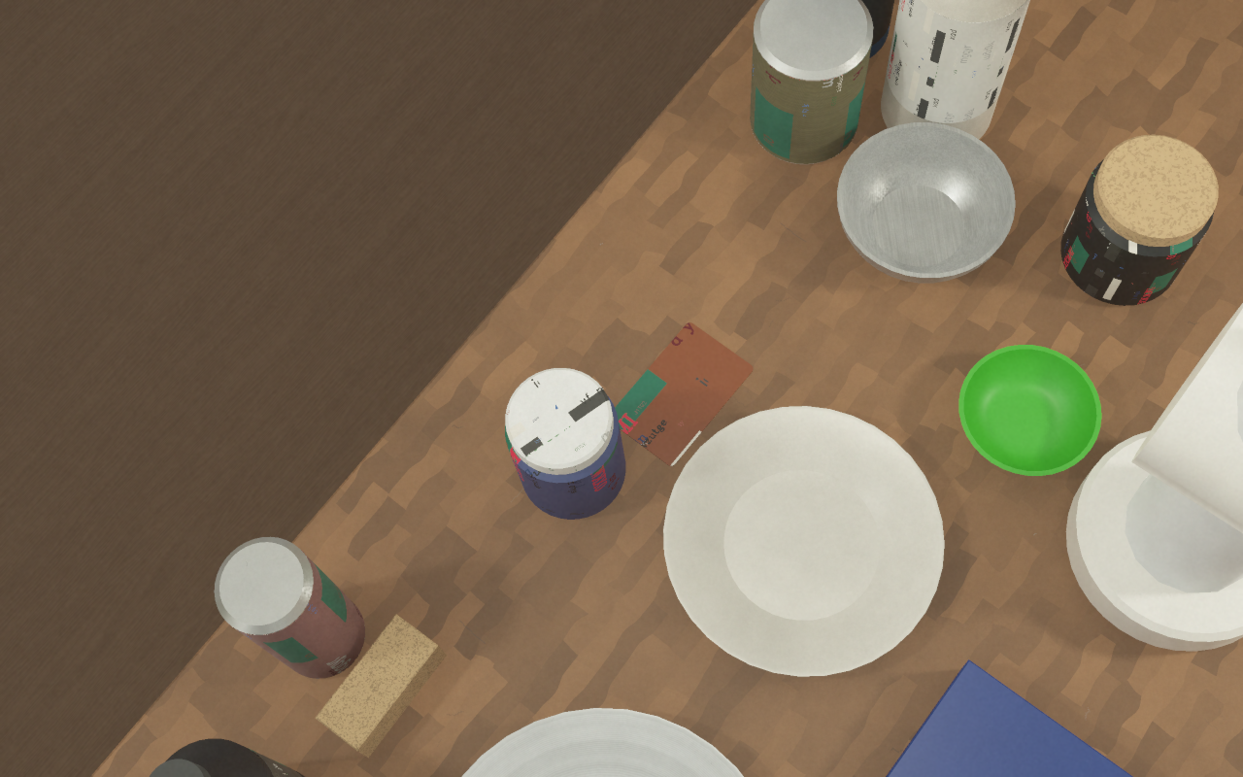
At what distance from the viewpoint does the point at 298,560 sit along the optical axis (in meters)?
0.783

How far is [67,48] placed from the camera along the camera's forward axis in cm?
209.7

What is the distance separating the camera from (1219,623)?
0.840 metres

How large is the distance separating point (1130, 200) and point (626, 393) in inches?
12.90

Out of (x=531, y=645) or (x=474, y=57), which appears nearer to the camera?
(x=531, y=645)

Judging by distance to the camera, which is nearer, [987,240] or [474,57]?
[987,240]

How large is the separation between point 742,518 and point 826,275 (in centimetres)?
17.7

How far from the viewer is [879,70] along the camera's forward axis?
102.7 centimetres

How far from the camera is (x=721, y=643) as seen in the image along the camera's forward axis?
2.847ft

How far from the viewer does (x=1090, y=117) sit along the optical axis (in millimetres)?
1004

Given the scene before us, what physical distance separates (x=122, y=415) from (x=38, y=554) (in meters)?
0.199

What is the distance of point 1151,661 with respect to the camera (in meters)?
0.869

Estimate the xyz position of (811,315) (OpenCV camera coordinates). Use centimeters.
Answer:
(12.4, -4.8, 96.3)

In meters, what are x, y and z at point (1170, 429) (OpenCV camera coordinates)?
(0.257, 0.019, 0.693)

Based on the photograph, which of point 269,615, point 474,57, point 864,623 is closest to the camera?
point 269,615

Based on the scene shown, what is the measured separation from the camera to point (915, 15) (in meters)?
0.885

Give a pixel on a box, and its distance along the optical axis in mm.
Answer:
(381,686), 859 mm

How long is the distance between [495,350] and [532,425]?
140mm

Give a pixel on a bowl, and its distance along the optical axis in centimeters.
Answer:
(1029,410), 92.6 centimeters
